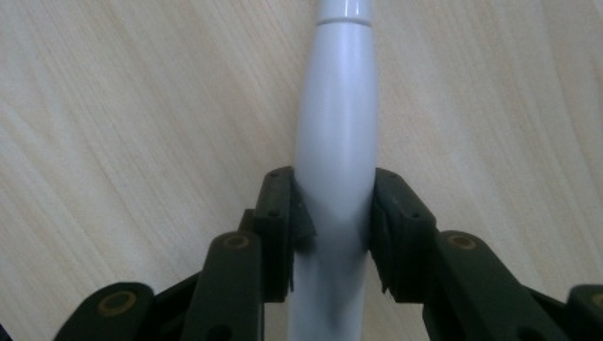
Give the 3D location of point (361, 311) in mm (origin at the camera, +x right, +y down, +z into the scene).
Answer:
(19, 44, 97)

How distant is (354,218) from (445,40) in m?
0.08

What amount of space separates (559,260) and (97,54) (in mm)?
203

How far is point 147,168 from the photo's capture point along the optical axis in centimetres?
12.2

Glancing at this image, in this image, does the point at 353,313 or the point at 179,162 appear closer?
the point at 353,313

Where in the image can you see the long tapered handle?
(334,134)

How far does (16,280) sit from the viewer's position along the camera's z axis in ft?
0.42

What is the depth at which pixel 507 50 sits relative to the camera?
4.57 inches

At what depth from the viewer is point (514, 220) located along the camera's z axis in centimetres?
12.6

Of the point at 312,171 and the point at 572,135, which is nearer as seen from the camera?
the point at 312,171

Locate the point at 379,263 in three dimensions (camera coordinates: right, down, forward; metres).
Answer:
(0.022, 0.026, 0.086)

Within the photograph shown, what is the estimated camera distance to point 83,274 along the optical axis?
129 mm

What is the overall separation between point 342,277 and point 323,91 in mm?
53

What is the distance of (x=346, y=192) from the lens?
87mm

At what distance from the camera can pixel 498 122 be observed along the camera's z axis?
12.0 cm

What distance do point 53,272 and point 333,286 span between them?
12.0cm

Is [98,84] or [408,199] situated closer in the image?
[408,199]

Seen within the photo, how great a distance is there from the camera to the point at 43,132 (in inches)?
4.73
